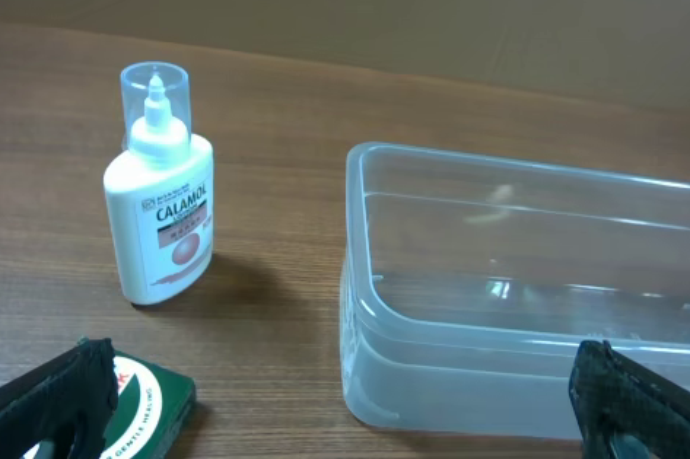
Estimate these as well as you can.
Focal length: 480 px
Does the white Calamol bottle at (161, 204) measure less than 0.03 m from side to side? No.
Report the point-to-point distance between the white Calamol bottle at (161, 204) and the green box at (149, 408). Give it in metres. 0.094 m.
